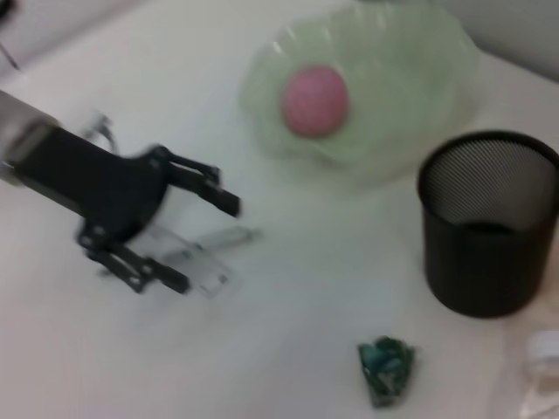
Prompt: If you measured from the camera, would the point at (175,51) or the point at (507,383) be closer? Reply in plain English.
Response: Looking at the point at (175,51) and the point at (507,383), the camera sits closer to the point at (507,383).

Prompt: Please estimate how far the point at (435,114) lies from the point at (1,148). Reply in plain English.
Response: distance from the point at (435,114) to the point at (1,148) is roughly 35.8 cm

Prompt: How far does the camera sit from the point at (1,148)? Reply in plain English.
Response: In camera coordinates, the point at (1,148) has a depth of 37.3 cm.

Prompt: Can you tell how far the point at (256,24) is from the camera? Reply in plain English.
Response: In camera coordinates, the point at (256,24) has a depth of 68.9 cm.

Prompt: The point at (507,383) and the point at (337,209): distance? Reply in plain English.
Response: The actual distance between the point at (507,383) and the point at (337,209) is close to 18.9 cm.

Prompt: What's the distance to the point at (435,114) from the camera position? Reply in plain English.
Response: The point at (435,114) appears at a camera distance of 48.8 cm.

